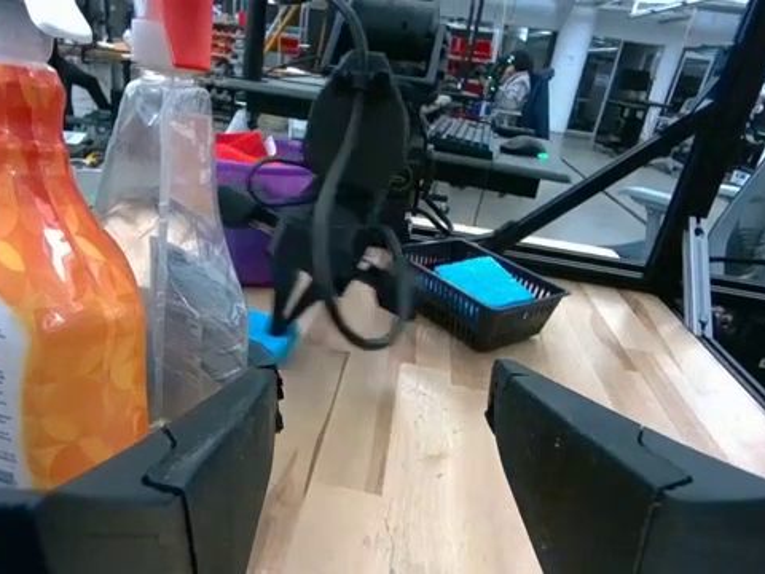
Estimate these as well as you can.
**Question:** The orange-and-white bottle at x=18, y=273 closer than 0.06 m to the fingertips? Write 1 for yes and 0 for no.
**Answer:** 0

